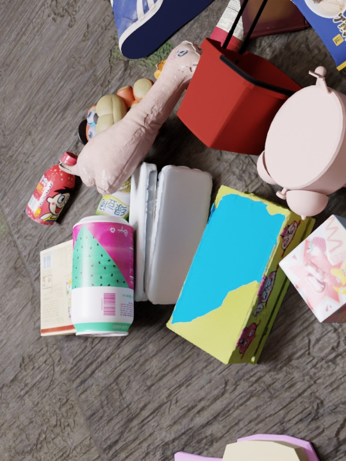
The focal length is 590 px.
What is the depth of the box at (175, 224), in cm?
89.4
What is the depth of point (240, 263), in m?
0.764
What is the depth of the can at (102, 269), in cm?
84.5
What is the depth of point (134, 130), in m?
0.855
